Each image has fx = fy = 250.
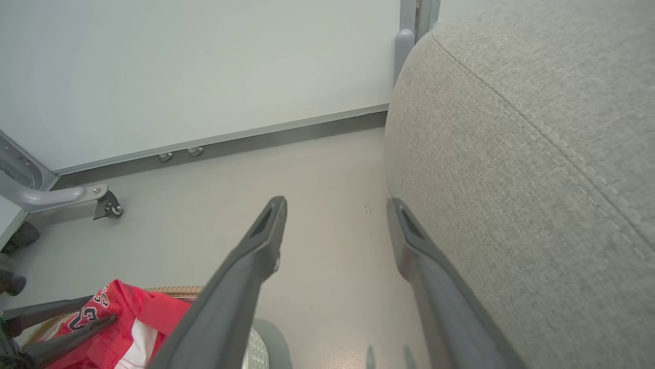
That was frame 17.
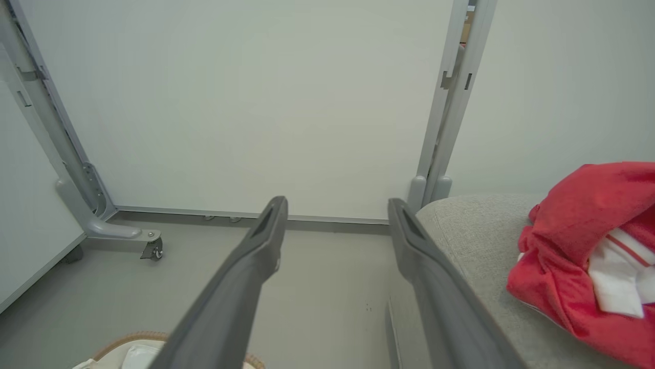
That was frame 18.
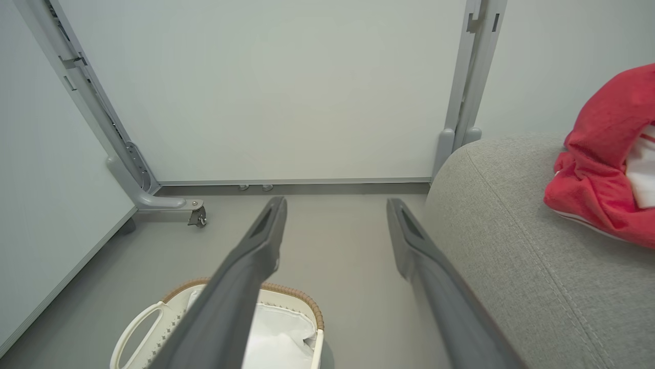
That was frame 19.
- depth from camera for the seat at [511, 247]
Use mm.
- Looks like 267 mm.
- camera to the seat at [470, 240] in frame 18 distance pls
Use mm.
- It's about 330 mm away.
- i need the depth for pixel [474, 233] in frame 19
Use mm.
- That's 321 mm.
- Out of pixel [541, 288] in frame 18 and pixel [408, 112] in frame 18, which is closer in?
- I'd say pixel [541, 288] in frame 18.
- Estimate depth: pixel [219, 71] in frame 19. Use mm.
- Maybe 644 mm.
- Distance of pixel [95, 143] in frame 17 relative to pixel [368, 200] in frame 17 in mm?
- Estimated: 686 mm.
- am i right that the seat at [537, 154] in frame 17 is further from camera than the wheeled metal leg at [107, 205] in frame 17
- Nope
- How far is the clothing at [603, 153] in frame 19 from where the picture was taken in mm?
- The clothing at [603, 153] in frame 19 sits about 210 mm away.
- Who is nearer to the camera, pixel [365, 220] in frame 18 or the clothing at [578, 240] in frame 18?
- The clothing at [578, 240] in frame 18, I think.
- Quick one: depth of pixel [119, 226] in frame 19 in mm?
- Approximately 713 mm.
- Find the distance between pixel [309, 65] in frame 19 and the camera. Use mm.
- Its depth is about 618 mm.
